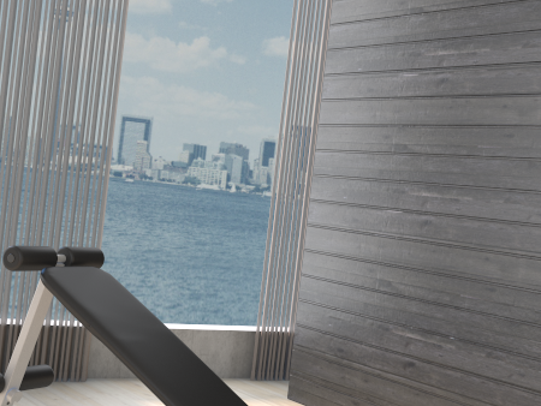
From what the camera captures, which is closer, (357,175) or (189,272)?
(357,175)

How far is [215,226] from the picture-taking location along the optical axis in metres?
34.6

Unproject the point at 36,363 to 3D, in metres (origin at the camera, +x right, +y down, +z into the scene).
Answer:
(-1.10, 0.76, 5.20)

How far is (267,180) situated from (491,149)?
30.3 meters

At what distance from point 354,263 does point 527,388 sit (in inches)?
49.8

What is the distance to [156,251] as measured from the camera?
1361 inches

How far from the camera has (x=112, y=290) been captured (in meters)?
3.71

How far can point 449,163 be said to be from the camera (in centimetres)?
448

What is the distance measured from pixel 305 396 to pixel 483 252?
56.2 inches

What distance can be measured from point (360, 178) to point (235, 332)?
129 cm

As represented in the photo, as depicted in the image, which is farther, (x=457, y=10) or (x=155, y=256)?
(x=155, y=256)

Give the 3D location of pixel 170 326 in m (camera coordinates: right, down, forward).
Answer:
(-0.53, 0.65, 5.73)

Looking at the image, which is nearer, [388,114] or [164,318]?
[388,114]

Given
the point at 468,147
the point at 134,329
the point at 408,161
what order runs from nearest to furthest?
the point at 134,329
the point at 468,147
the point at 408,161

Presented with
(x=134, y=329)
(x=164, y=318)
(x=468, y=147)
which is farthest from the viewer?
(x=164, y=318)

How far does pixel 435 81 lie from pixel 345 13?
84 centimetres

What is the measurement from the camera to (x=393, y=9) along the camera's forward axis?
493cm

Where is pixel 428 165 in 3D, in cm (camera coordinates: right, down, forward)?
(69, -17, 459)

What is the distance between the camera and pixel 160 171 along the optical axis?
34.5 metres

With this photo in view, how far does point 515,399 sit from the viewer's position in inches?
158

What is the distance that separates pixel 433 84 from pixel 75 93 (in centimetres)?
174

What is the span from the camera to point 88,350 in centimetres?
533

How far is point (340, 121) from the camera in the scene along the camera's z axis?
17.1 ft
